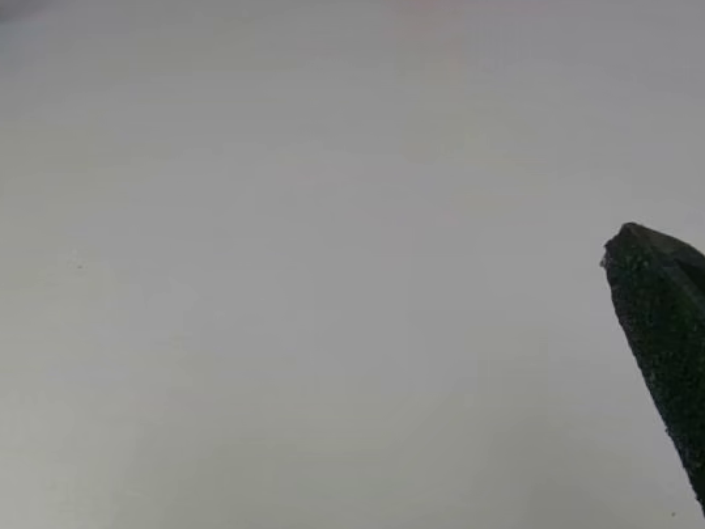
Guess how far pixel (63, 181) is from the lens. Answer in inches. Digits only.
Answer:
14.1
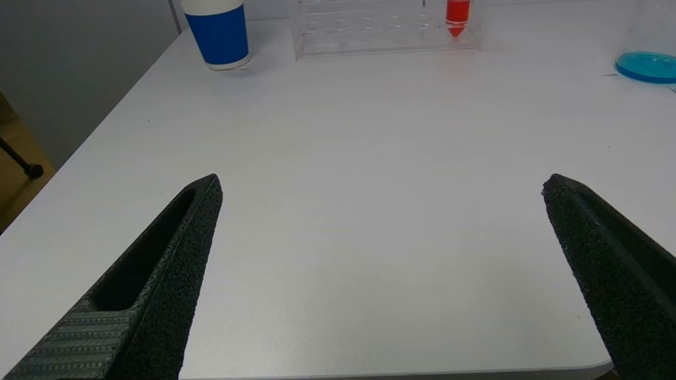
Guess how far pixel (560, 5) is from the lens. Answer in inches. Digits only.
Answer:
24.5
